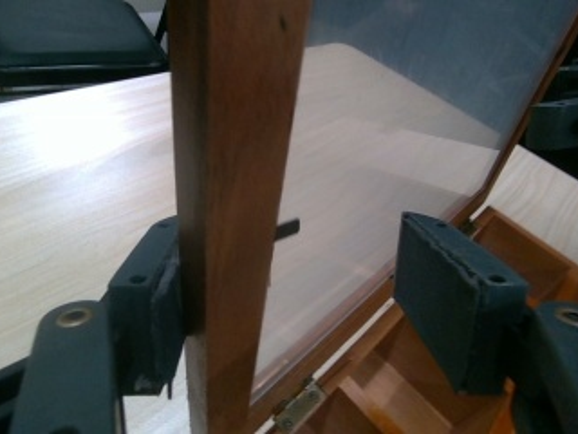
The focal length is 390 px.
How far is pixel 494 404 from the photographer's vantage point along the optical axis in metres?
0.206

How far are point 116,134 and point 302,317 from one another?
25.4 cm

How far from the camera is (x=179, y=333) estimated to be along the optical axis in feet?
0.263

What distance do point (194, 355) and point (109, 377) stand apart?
0.111 ft

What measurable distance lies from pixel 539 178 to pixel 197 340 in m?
0.492

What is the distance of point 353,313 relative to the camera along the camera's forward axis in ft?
0.607

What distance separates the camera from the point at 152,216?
26.8cm

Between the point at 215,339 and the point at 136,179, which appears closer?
the point at 215,339

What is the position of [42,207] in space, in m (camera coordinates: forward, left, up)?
(0.247, 0.164, 0.007)

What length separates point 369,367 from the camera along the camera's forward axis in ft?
0.774

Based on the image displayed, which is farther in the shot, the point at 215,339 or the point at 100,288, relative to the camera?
the point at 100,288

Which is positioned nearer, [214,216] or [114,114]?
[214,216]

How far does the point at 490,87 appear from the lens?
20.3 cm

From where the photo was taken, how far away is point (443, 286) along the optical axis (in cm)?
8.3

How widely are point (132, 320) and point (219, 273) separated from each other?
0.057 feet

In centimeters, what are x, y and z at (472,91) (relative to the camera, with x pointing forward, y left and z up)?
(19.0, -8.5, 5.9)

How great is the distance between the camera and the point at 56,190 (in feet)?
0.853
